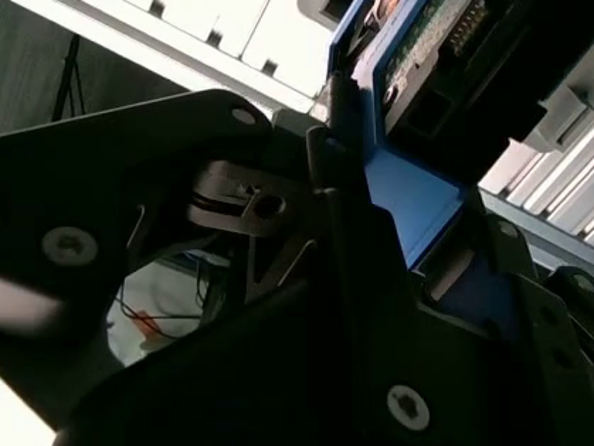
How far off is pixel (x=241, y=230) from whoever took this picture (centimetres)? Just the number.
11.0
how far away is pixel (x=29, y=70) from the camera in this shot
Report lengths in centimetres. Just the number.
122.3
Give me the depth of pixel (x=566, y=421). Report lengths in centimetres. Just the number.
7.3
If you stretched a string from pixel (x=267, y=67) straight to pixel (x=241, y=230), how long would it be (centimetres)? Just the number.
28.3
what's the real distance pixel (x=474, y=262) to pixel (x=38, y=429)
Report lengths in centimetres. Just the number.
8.4
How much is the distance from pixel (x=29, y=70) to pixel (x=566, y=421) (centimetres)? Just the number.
134.6
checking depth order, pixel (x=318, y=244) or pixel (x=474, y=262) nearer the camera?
pixel (x=318, y=244)
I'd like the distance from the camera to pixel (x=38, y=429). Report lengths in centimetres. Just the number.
6.6
